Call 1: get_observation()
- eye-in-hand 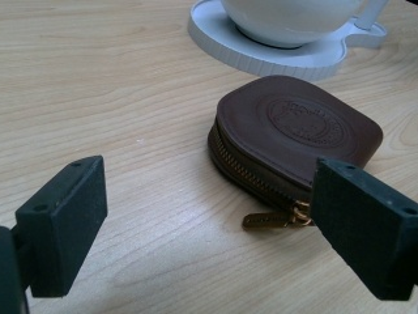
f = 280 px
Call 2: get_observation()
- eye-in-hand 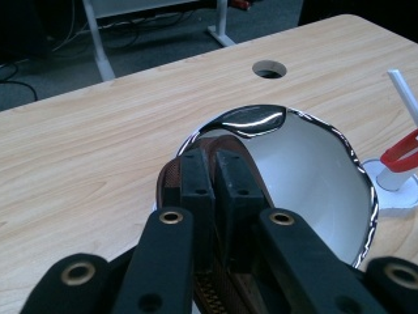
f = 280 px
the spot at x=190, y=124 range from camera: 0.35 m
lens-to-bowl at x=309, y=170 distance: 0.22 m
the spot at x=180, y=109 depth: 0.37 m
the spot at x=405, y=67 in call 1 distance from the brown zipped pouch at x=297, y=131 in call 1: 0.27 m
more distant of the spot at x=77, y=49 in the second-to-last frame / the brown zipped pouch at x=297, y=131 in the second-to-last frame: The spot at x=77, y=49 in the second-to-last frame
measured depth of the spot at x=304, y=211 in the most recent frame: 0.22 m
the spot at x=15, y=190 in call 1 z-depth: 0.13 m
